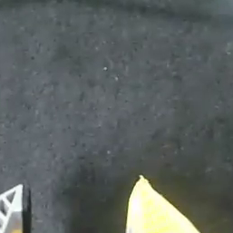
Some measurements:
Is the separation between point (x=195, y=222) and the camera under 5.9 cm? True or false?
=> False.
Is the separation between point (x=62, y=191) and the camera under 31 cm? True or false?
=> True.
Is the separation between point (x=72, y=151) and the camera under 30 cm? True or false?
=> True.
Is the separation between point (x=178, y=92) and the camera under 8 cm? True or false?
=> False.
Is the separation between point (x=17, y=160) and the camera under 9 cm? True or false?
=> False.
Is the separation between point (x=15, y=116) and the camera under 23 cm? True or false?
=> True.
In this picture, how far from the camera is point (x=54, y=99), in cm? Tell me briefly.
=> From the lens, point (x=54, y=99) is about 14.3 cm away.
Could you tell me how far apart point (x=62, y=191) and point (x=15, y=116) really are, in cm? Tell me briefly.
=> Point (x=62, y=191) and point (x=15, y=116) sit about 3.1 cm from each other.
